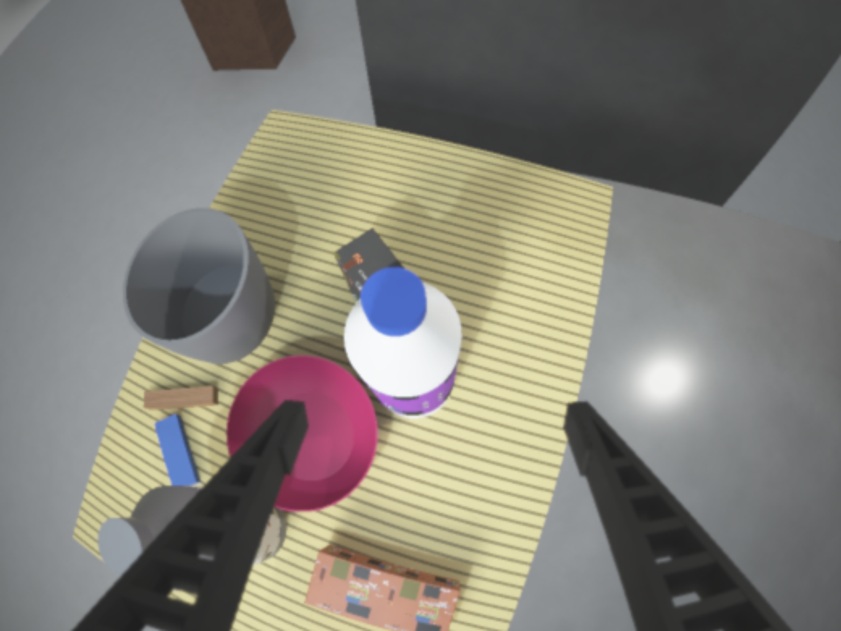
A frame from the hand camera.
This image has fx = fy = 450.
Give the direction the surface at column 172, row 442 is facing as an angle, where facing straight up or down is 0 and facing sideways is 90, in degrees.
0°
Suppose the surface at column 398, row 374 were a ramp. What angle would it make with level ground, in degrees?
60°
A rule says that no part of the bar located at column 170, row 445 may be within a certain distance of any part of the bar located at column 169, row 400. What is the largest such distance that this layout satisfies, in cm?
0.7cm
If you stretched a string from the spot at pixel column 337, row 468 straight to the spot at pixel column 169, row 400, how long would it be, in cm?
16.5cm
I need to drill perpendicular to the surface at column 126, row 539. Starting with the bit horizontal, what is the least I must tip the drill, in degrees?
89°
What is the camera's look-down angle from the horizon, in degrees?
70°
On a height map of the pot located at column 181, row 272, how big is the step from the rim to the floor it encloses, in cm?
8.4cm
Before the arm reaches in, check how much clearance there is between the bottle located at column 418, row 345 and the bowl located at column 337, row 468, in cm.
0.5cm
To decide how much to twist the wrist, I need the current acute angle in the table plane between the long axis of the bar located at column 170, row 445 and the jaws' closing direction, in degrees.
64°
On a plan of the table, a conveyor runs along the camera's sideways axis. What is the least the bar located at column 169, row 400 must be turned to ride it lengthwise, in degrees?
8°
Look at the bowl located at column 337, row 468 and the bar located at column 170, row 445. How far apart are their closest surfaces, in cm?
5.5cm
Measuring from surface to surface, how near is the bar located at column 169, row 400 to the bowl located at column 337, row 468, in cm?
3.6cm
